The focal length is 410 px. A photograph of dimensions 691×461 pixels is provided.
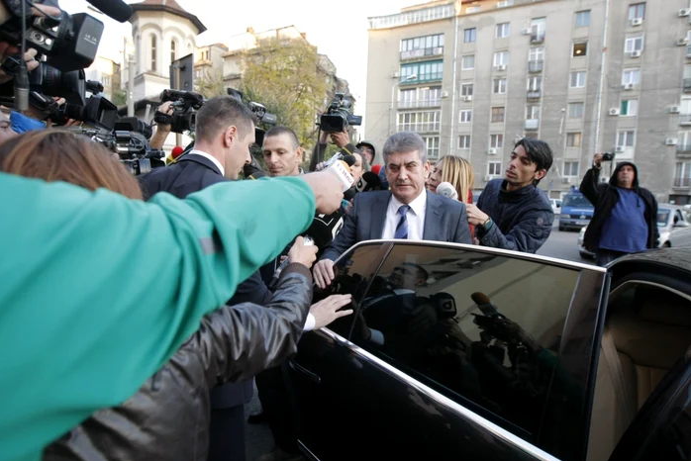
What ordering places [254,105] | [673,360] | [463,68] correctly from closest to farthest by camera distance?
[673,360], [254,105], [463,68]

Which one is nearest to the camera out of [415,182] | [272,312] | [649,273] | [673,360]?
[272,312]

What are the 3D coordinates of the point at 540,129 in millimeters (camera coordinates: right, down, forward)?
(17265, -9008, 36007)

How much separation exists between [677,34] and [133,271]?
43.4 metres

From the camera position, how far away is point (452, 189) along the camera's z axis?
2.84 meters

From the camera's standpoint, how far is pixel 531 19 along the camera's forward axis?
119 ft

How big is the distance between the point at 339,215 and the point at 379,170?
1.88 metres

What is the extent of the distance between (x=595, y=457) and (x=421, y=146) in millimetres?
1874

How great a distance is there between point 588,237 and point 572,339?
453 centimetres

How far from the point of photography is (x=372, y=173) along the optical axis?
3604mm

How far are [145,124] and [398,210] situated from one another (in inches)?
161

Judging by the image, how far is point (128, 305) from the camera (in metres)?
0.52

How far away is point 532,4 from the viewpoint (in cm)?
3608

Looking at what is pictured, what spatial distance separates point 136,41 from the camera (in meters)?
31.6

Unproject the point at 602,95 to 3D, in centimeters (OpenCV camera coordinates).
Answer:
(2141, -1127, 3382)

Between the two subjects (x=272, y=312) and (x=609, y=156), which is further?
(x=609, y=156)

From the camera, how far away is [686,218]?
482 inches

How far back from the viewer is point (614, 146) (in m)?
33.8

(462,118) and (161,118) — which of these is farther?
(462,118)

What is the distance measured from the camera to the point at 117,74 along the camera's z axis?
178 feet

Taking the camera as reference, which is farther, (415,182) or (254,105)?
(254,105)

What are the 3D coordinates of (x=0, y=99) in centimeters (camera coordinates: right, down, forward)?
(-257, -98, 302)

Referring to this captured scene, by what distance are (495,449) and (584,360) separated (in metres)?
0.38
